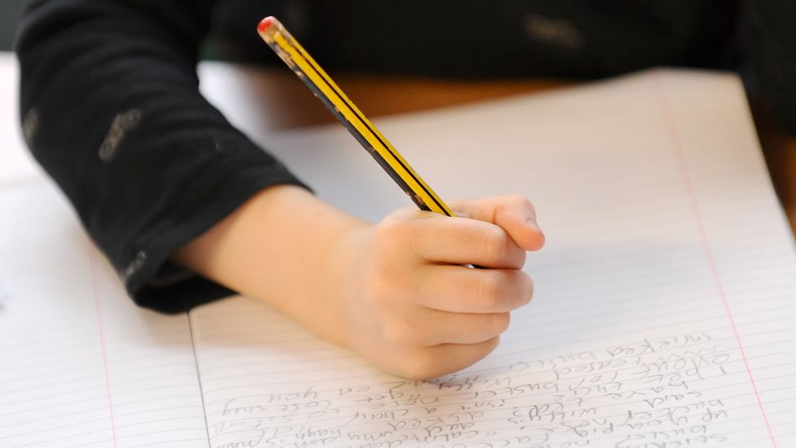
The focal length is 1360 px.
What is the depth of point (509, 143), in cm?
61.9
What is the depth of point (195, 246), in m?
0.554
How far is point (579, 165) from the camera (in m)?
0.599
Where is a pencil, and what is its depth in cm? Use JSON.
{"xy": [350, 115], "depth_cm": 45.6}
